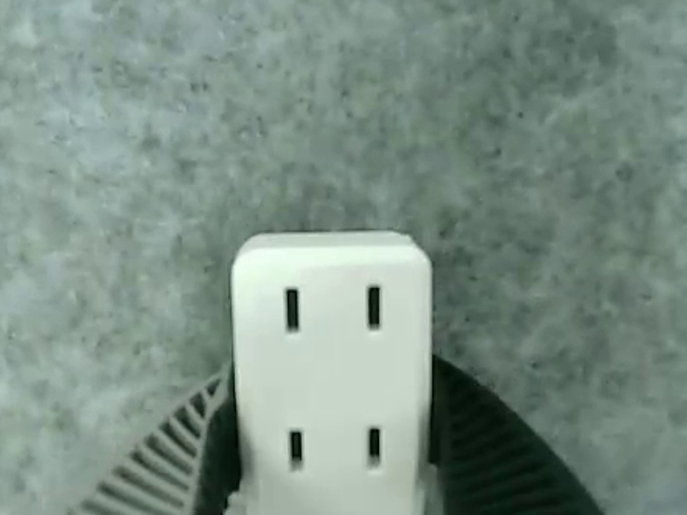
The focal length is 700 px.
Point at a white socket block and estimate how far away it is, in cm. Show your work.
Location: (331, 307)
Endpoints: (238, 402), (429, 402)
Span in pixels = 429 - 238 = 191 px
Actual span: about 2.7 cm
Distance from the camera = focal length * actual span / span in pixels = 700 * 2.7 / 191 = 9.9 cm
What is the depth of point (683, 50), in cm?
10.7
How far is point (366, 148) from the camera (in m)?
0.103
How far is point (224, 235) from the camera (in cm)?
10.4
